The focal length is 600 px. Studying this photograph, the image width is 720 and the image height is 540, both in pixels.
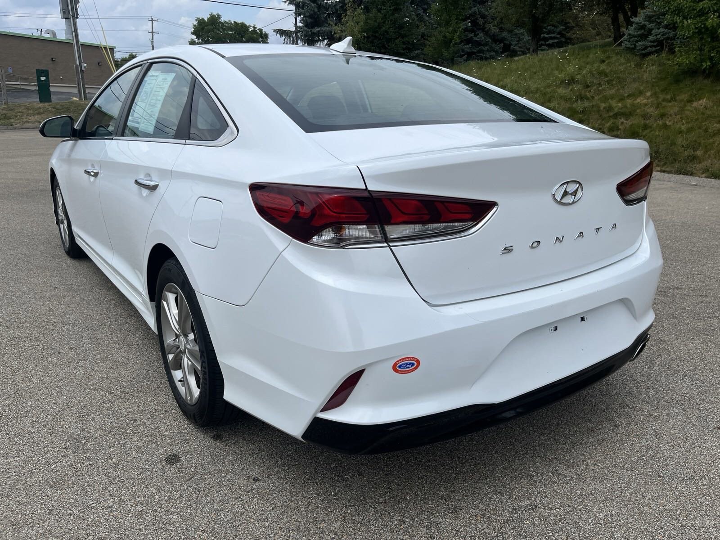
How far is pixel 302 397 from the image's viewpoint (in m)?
1.79

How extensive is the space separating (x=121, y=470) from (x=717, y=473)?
2.18 m

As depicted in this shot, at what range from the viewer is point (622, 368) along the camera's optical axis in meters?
2.98

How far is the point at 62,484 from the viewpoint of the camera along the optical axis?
2121 millimetres

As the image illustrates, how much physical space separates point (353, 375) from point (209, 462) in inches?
35.3

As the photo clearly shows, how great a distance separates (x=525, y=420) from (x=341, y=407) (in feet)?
3.63

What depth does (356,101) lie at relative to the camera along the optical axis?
7.54ft

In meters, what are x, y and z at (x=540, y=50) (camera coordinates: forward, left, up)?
(33.47, -10.12, 12.34)

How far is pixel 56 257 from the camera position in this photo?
5.07 meters

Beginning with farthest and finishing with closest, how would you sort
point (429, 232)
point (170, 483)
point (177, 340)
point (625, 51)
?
1. point (625, 51)
2. point (177, 340)
3. point (170, 483)
4. point (429, 232)

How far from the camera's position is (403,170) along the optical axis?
166cm

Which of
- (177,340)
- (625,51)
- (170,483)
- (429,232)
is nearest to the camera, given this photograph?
(429,232)

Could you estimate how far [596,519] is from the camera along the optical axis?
1.92m

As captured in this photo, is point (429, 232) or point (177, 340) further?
point (177, 340)

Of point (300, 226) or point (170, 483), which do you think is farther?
point (170, 483)

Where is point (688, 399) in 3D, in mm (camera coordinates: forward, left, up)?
(2691, -1482, -584)

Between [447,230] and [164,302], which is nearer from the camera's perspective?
[447,230]

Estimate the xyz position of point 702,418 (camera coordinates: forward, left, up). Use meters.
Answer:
(2.54, -1.46, -0.63)

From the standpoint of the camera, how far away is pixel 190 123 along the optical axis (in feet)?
8.08

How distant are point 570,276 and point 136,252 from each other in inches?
76.2

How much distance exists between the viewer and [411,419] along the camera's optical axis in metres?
1.73

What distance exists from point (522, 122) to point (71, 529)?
7.04 ft

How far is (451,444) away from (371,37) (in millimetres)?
32032
